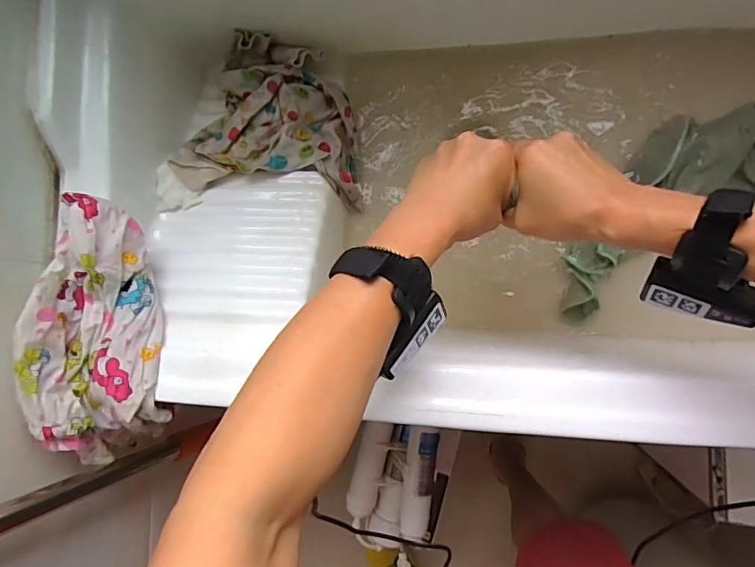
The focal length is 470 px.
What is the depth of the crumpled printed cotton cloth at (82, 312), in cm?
45.3
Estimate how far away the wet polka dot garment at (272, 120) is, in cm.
55.8
